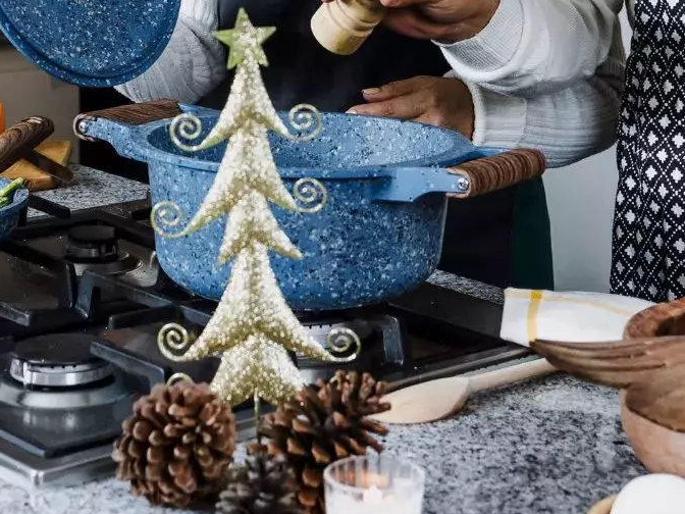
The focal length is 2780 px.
> Ignore everything else; how wide is the gold christmas tree ornament at pixel (x=250, y=237)?
A) 12 centimeters
B) 26 centimeters
C) 17 centimeters
A
> Tell me the actual length of the blue speckled cooking pot at pixel (x=350, y=217).
A) 23 centimeters
B) 36 centimeters
B
> What's the span of the gold christmas tree ornament at pixel (x=250, y=237) along its longest direction?
A) 53 centimeters
B) 7 centimeters
C) 14 centimeters
D) 28 centimeters
D
> Now find how far the blue speckled cooking pot at pixel (x=350, y=217) is from the gold christmas tree ornament at pixel (x=250, y=237).
A) 27 centimeters
B) 15 centimeters
B
> the depth at the gold christmas tree ornament at pixel (x=250, y=237)?
A) 200 centimeters
B) 99 centimeters
A
